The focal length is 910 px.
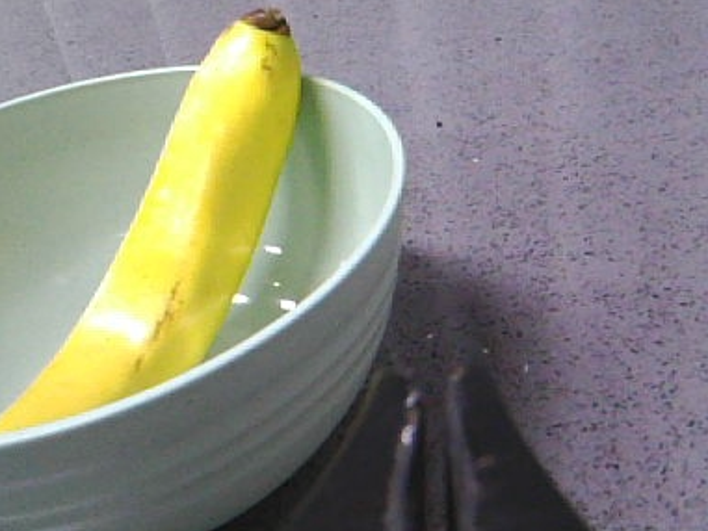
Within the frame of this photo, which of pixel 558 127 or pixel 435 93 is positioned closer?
pixel 558 127

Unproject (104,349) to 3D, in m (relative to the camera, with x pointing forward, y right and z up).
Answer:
(0.296, -0.078, -0.026)

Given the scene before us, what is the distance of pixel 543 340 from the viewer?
33.5 cm

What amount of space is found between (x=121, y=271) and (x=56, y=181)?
6.8cm

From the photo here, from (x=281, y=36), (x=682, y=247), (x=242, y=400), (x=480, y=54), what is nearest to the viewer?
(x=242, y=400)

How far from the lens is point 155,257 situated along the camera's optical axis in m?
0.306

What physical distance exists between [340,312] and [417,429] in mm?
129

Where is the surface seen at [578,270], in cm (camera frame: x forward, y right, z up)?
(36.6, 9.1, -0.2)

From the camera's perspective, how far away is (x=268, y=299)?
0.348 m

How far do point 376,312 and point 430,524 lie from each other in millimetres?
152

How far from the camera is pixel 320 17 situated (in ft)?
2.134

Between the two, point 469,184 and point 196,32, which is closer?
point 469,184

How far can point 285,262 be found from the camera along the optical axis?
348 millimetres

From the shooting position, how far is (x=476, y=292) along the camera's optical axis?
0.366 m

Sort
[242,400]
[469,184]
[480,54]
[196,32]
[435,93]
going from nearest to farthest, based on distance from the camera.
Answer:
[242,400]
[469,184]
[435,93]
[480,54]
[196,32]

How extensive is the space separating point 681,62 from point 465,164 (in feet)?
0.518

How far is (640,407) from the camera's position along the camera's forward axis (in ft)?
0.989

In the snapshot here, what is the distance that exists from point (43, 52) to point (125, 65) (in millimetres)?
85

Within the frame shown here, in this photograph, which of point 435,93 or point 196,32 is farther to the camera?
point 196,32

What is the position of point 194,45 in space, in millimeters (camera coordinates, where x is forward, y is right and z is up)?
(642, -113, 156)

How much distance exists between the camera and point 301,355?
22.0cm

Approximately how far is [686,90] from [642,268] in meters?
0.165

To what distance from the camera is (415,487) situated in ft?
0.291
